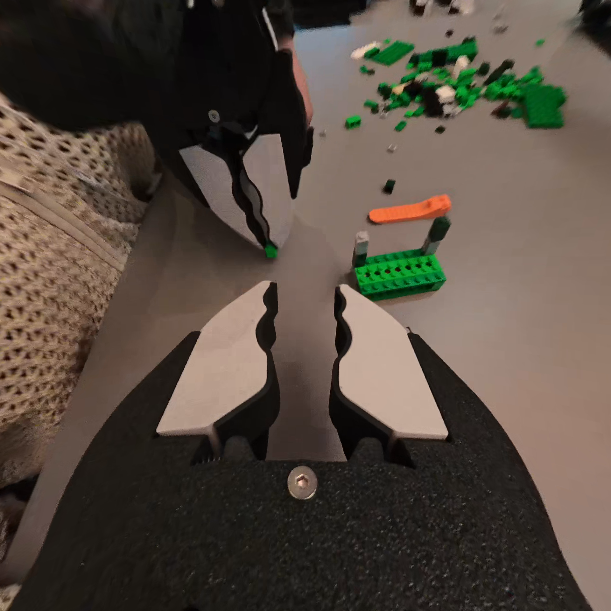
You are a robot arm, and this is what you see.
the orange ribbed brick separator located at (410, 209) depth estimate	24.0 centimeters.
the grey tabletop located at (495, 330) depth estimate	18.7 centimeters.
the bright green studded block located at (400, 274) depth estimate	19.7 centimeters.
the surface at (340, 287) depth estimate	12.0 centimeters.
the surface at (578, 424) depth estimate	15.7 centimeters.
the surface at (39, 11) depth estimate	4.9 centimeters.
